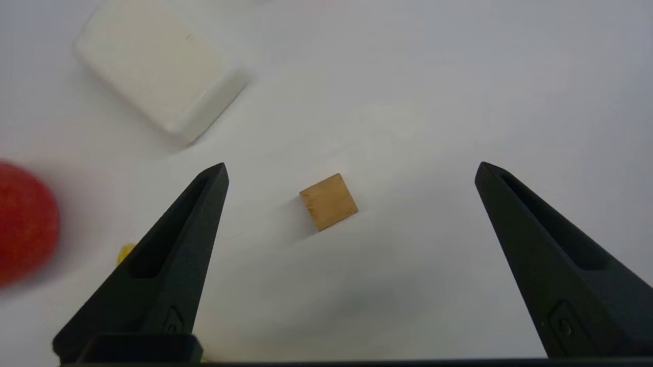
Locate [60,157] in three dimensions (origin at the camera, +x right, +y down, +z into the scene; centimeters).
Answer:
(-18.8, -1.7, 23.4)

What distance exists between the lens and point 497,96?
0.230 meters

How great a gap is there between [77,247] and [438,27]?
30.1 cm

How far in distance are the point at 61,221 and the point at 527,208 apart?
0.280 metres

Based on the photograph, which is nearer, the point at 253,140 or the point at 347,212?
the point at 347,212

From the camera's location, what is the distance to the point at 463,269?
229mm

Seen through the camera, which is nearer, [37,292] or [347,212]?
[347,212]

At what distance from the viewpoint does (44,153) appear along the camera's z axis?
0.235 metres

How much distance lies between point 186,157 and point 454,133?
0.190m

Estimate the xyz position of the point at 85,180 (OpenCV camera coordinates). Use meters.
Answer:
(-0.169, -0.001, 0.232)

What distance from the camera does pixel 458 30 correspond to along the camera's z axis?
0.235 m

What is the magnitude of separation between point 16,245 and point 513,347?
30.9 cm

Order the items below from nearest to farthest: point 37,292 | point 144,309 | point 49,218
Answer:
point 144,309, point 49,218, point 37,292

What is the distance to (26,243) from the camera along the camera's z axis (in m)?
0.172

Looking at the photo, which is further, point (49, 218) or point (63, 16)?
point (63, 16)

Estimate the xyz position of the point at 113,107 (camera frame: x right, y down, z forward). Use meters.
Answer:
(-0.153, -0.054, 0.238)

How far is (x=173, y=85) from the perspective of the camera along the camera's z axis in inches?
8.34

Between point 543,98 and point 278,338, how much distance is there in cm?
25.1

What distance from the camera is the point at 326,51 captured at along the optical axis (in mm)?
238

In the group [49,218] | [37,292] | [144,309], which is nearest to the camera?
[144,309]

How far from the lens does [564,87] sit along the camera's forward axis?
0.233m

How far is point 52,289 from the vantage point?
0.227 m

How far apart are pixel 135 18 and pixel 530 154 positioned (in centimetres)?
27.9
